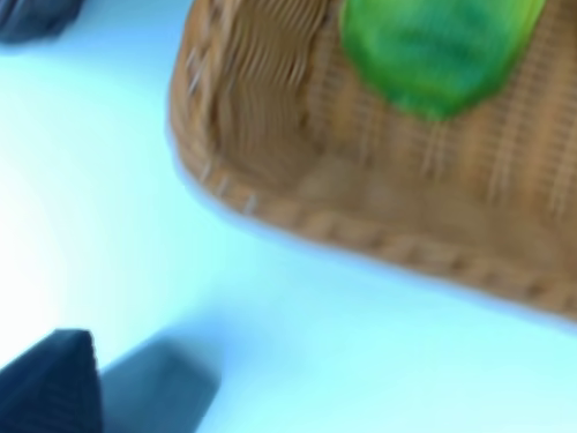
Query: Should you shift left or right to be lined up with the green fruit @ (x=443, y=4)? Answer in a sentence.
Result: To bring the tool in line with the green fruit @ (x=443, y=4), nudge it right.
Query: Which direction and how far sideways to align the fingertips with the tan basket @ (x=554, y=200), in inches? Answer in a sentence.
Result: Lining my fingers up with the tan basket @ (x=554, y=200) takes a sideways move of 3.2 in to the right.
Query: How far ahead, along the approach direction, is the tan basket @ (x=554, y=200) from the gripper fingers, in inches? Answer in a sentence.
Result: For the fingertips to be even with the tan basket @ (x=554, y=200), the arm must advance 5.7 in.
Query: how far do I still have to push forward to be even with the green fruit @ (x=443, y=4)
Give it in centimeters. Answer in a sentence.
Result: Counting only the direction the gripper points, the green fruit @ (x=443, y=4) is ahead of the jaw tips by 12.5 cm.
